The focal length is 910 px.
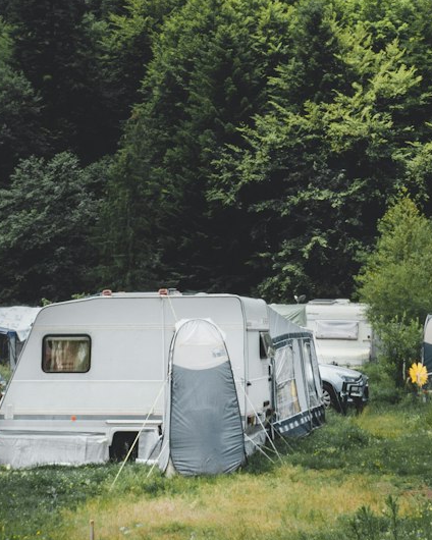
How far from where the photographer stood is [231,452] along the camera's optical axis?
45.5 ft

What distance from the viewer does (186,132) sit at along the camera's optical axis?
4249 centimetres

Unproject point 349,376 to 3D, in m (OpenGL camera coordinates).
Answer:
(3.33, -2.61, -22.75)

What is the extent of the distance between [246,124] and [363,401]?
22612mm

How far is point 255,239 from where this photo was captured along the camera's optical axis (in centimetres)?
4055

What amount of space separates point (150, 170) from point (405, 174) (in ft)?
39.4

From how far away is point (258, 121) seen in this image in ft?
132

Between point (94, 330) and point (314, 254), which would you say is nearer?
point (94, 330)

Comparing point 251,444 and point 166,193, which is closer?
point 251,444

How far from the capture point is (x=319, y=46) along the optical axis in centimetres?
4118

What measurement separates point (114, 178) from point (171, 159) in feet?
9.17

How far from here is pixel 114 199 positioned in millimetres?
42202

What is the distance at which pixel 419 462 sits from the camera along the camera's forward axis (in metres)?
13.7

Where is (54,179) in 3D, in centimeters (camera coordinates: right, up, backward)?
(-786, 447, -4519)

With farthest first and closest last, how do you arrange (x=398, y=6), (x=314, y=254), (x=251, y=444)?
(x=398, y=6)
(x=314, y=254)
(x=251, y=444)

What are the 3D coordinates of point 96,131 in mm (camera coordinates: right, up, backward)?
(-7100, 8260, -54420)

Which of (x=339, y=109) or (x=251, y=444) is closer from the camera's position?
(x=251, y=444)

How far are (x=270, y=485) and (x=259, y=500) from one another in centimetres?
101

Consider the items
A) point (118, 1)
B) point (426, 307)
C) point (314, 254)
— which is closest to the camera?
point (426, 307)

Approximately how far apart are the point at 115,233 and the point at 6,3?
37200 mm

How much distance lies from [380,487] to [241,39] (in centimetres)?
3495

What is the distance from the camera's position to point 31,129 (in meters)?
50.1

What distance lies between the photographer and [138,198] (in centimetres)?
4206
